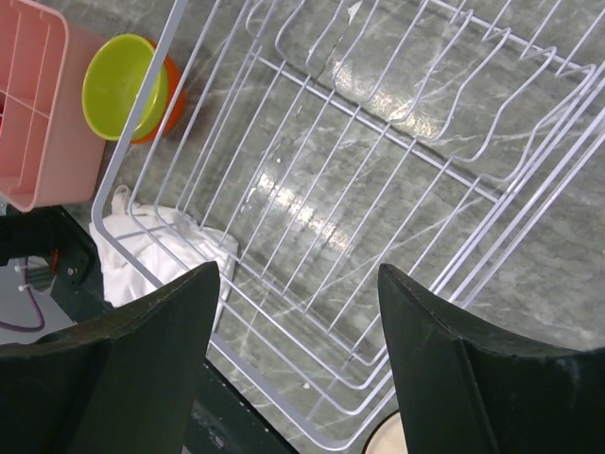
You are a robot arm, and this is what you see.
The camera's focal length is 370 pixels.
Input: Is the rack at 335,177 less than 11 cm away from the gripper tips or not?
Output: No
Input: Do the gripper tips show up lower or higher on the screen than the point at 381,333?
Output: Higher
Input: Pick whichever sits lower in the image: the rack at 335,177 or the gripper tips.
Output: The gripper tips
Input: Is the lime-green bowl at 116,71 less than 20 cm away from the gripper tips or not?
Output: No
